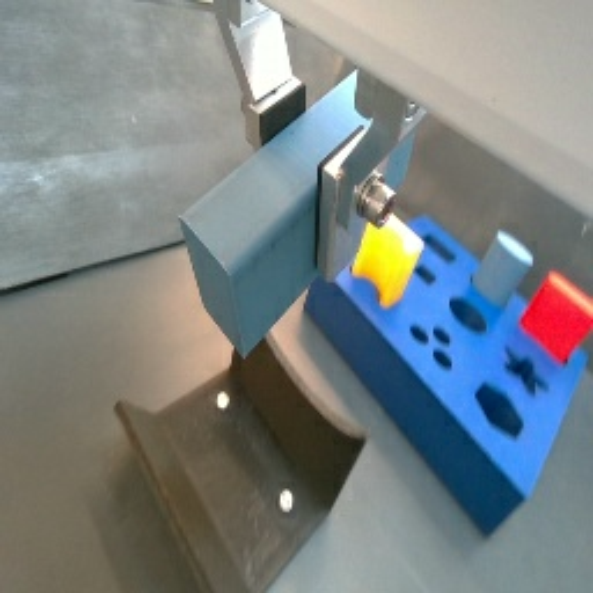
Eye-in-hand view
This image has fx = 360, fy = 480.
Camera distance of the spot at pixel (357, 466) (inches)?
Depth: 11.6 inches.
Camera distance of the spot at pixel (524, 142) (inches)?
Depth: 2.4 inches.
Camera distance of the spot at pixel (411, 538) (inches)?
Depth: 10.6 inches.
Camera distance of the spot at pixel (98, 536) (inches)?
Depth: 8.5 inches.
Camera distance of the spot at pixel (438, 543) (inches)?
Depth: 10.8 inches.
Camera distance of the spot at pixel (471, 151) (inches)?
Depth: 21.6 inches.
